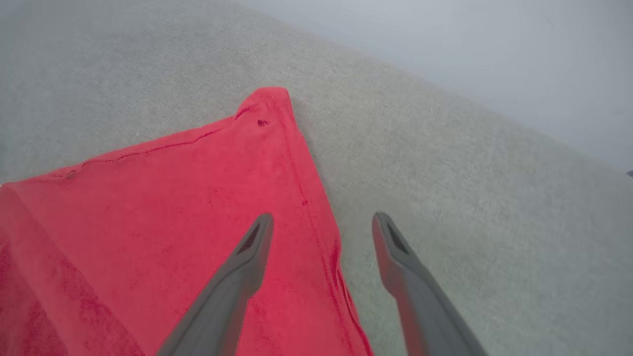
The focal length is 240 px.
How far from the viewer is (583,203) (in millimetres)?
206

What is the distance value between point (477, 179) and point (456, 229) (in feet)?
0.174

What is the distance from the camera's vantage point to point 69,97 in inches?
10.80

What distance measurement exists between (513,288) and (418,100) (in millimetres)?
182

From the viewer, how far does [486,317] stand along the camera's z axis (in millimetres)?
170

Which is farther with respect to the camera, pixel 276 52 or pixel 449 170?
pixel 276 52

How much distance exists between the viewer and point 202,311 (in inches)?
2.44

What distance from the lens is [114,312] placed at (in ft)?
0.560

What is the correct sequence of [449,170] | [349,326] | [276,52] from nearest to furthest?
1. [349,326]
2. [449,170]
3. [276,52]

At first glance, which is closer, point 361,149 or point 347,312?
point 347,312

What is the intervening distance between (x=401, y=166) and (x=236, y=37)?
0.804 ft

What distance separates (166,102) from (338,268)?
240mm

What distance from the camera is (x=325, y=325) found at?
16.8 centimetres

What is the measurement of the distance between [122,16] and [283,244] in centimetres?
40.1

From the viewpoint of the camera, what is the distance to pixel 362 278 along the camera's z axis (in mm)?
180

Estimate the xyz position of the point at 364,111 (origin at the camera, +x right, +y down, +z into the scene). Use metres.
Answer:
(0.048, -0.064, 0.241)

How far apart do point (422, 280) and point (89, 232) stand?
0.823 ft

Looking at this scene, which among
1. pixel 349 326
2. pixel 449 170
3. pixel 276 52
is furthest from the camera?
pixel 276 52

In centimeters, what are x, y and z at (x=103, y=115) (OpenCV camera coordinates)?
(-23.2, -6.7, 25.8)

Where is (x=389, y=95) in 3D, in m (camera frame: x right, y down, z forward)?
(0.077, -0.084, 0.251)

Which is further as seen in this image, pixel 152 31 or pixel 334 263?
pixel 152 31

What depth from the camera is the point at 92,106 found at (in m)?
0.265

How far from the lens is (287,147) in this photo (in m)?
0.217
